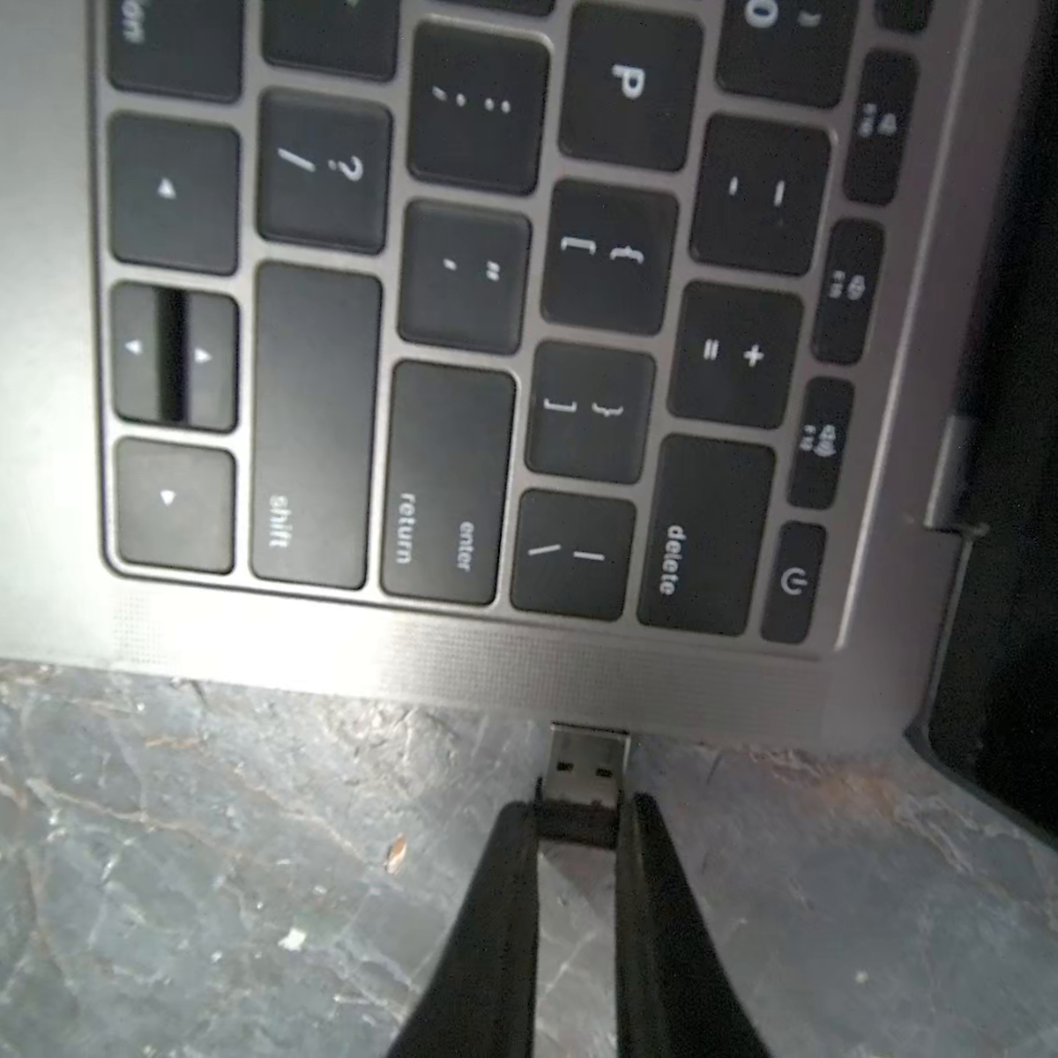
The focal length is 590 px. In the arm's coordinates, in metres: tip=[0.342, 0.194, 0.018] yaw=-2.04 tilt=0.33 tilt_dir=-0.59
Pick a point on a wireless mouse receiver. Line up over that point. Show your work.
Wireless mouse receiver: pixel (589, 767)
Spot straight below the gripper: (578, 846)
Offset right in the image: about 0.002 m
Offset up in the image: about 0.011 m
Image right, in the arm's axes = (cos(yaw), sin(yaw)) = (cos(-2.04), sin(-2.04)) = (-0.452, -0.892)
Image up, in the arm's axes = (-sin(yaw), cos(yaw)) = (0.892, -0.452)
Move = offset right * image right + offset up * image up = 0.002 * (-0.452, -0.892) + 0.011 * (0.892, -0.452) = (0.009, -0.007) m
Target = tip + move = (0.342, 0.194) + (0.009, -0.007) = (0.351, 0.187) m
Length of the move = sqrt(0.009^2 + (-0.007)^2) = 0.011 m
Already lined up (within 0.02 m)? 0.011 < 0.02, so yes
